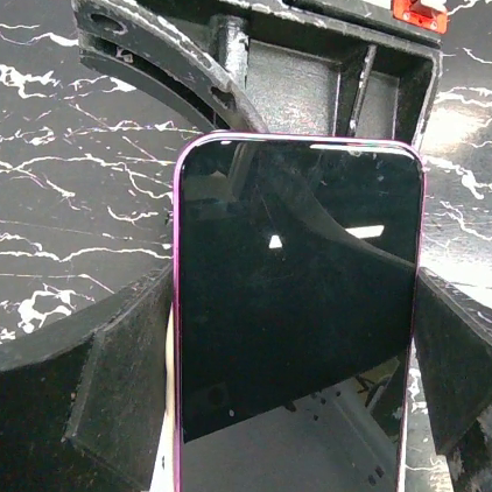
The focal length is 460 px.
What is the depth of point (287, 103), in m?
0.13
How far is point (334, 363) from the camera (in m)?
0.13
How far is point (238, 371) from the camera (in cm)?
12.3
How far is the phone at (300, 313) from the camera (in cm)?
13.1
